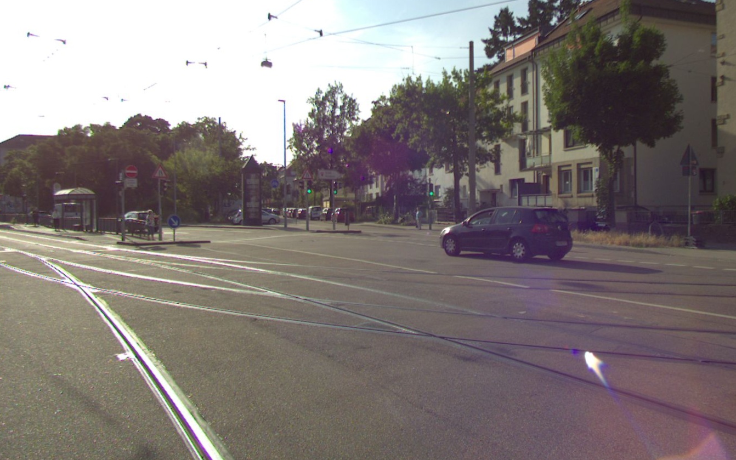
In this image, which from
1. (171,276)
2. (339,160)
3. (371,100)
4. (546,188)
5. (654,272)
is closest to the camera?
(654,272)

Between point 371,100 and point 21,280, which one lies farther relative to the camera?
point 371,100

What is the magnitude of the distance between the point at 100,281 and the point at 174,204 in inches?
1762

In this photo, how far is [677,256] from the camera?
14.8 metres

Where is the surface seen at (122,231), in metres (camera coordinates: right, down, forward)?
(-14.92, 0.02, 34.08)

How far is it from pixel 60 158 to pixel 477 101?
6524 cm

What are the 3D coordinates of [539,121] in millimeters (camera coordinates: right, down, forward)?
(13092, -7991, 40759)

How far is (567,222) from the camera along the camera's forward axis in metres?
13.2

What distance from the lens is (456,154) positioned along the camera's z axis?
34.5 meters

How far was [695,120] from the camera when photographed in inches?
1316

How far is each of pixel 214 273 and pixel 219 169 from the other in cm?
4401

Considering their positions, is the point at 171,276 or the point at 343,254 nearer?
the point at 171,276

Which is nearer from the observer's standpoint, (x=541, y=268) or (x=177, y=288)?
(x=177, y=288)

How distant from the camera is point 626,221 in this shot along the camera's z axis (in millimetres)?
24374

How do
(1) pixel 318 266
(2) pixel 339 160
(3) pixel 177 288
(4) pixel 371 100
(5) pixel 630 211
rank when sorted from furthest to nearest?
(2) pixel 339 160
(4) pixel 371 100
(5) pixel 630 211
(1) pixel 318 266
(3) pixel 177 288

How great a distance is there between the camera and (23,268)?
14.6m

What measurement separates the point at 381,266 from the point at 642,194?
25.3m

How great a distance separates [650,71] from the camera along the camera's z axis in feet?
63.0

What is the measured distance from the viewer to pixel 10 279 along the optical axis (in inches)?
475

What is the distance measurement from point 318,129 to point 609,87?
50406mm

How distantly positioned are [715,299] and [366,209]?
59220 mm

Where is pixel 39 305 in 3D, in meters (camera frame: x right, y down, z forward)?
(-5.07, 1.13, 8.78)

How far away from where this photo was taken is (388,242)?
2108 cm
